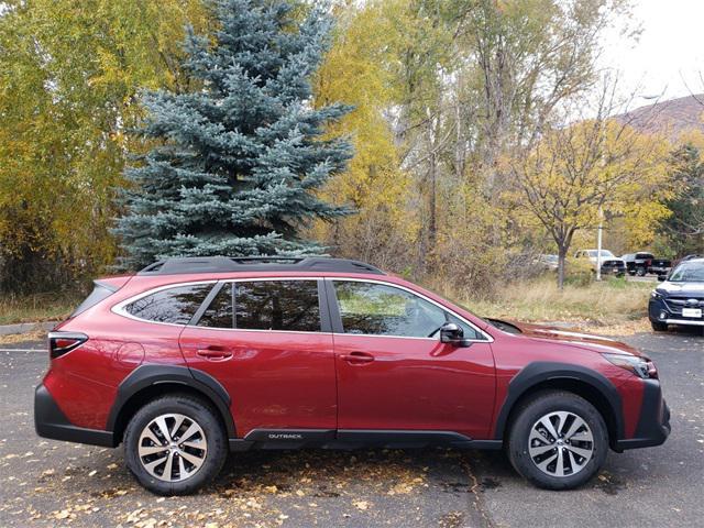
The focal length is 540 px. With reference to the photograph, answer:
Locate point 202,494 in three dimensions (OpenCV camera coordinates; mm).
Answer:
(-1061, 1640, 3850)

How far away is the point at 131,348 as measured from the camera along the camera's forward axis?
151 inches

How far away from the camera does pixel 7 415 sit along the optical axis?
228 inches

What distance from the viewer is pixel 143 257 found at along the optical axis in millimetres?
10312

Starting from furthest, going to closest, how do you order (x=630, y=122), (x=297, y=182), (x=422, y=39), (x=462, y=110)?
(x=462, y=110) > (x=422, y=39) > (x=630, y=122) > (x=297, y=182)

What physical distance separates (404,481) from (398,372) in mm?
893

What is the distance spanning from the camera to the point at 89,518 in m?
3.52

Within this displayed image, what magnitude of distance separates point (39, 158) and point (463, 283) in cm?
1124

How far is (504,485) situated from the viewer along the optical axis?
4023mm

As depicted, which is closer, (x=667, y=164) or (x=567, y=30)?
(x=667, y=164)

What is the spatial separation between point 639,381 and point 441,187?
15.9 metres

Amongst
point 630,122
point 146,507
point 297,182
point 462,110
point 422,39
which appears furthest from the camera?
point 462,110

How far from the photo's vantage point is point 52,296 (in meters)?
13.8

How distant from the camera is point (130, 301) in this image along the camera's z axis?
4027mm

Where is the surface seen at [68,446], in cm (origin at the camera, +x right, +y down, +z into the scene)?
(-257, 165, 490)

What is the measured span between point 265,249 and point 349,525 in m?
7.07

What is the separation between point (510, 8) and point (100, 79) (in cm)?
1703

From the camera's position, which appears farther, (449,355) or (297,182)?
(297,182)

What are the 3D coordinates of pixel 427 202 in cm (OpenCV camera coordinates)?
(260, -210, 1864)

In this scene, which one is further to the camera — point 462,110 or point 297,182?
point 462,110

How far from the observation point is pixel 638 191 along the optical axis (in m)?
17.4

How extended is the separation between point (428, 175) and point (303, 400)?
17238 mm

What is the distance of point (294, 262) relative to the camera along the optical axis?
436 centimetres
